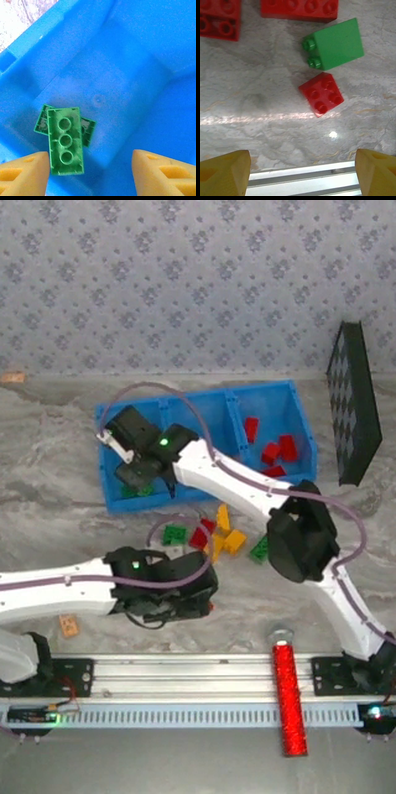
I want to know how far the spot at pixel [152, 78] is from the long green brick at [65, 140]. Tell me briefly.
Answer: Best guess: 6 in.
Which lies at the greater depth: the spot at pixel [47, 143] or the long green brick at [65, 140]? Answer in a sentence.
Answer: The spot at pixel [47, 143] is the more distant one.
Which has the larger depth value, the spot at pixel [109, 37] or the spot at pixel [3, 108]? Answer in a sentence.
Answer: The spot at pixel [109, 37] is further away.
